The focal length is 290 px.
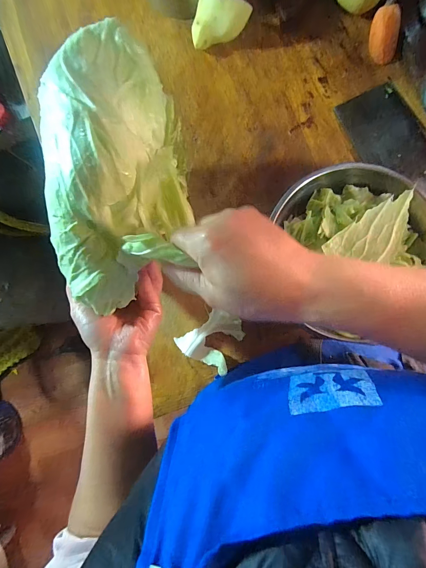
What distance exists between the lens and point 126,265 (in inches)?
10.35

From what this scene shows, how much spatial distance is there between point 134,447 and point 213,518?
172mm

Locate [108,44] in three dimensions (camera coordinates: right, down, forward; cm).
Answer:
(-8.7, -19.9, 24.4)

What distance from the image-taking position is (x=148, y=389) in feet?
1.063

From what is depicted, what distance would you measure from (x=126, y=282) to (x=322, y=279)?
17.7 centimetres

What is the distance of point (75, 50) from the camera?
234 mm

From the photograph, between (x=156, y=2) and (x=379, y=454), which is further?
(x=156, y=2)

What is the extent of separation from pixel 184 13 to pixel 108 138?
43.2 centimetres

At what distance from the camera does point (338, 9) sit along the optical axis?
46.9 centimetres

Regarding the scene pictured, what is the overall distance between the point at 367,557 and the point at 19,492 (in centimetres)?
167.2

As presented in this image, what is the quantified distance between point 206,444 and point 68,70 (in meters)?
0.295

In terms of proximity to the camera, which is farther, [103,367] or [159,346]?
[159,346]

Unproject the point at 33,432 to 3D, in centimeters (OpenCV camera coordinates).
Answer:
(-81.0, 66.9, 132.7)

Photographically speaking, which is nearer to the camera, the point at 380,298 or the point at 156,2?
the point at 380,298

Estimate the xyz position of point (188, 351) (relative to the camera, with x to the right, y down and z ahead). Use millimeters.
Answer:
(-37, 100, 441)

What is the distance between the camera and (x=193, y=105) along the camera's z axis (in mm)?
479

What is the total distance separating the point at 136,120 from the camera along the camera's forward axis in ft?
0.869

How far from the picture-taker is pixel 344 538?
135 millimetres

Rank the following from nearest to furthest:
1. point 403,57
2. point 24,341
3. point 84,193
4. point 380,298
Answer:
point 380,298 → point 84,193 → point 403,57 → point 24,341

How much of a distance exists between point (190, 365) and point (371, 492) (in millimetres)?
330

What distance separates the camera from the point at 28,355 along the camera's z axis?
52.71 inches

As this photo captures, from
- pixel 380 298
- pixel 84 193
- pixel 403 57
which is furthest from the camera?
pixel 403 57

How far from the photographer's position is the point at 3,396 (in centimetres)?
128.4
